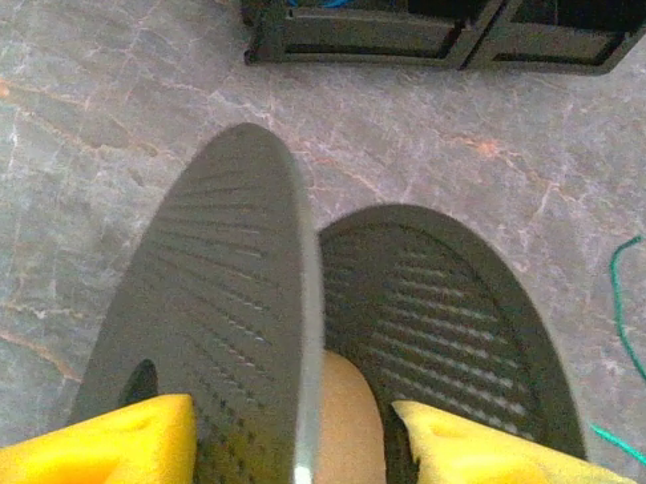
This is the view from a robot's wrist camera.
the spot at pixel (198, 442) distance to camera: 9 centimeters
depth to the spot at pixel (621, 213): 40 centimeters
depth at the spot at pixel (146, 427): 8 centimeters
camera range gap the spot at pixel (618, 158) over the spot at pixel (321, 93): 12 centimeters
